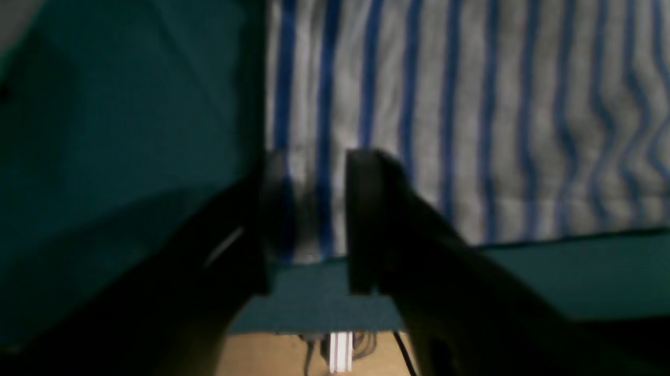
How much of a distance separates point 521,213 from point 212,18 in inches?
5.68

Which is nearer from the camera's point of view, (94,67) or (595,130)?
(94,67)

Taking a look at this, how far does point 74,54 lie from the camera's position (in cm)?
11.3

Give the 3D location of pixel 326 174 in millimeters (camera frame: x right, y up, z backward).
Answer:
(-3, 5, -129)

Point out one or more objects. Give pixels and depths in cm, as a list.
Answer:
- T-shirt (482,100): 14.2 cm

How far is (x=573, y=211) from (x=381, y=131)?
0.095 metres

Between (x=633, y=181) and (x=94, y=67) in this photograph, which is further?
(x=633, y=181)

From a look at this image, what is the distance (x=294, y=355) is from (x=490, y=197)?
896 mm

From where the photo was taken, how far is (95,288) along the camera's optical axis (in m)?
0.117

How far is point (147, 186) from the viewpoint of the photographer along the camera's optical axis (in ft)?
0.391

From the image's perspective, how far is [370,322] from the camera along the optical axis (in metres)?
0.141

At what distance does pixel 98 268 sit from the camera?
117 millimetres

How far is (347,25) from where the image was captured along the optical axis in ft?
0.414

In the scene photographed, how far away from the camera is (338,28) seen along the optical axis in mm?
126

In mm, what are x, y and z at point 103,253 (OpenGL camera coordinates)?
(-82, -23, -117)

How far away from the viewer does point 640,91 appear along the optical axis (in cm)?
15.5

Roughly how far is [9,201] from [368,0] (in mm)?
142

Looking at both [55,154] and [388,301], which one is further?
[388,301]
